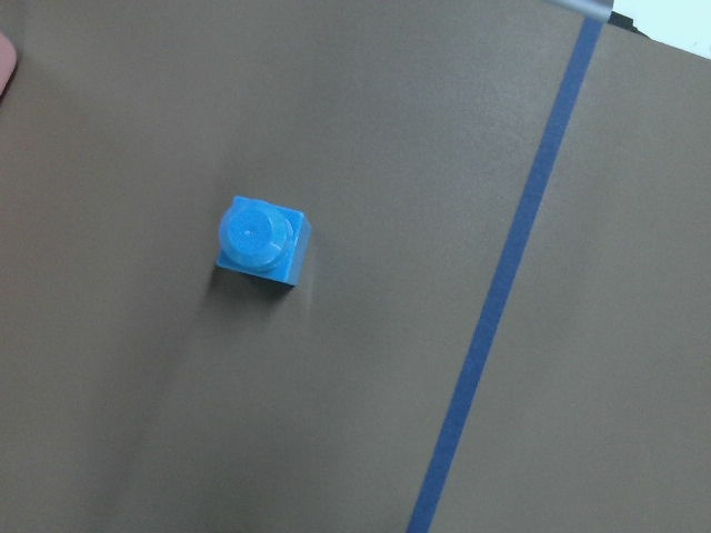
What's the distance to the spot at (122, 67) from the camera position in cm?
About 26.6 cm.
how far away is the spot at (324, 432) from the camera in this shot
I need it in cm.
Close to 25.0 cm.
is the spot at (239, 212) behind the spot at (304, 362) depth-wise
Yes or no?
no
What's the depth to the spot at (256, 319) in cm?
It's roughly 25.5 cm from the lens.
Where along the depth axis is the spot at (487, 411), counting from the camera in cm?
About 25.1 cm.
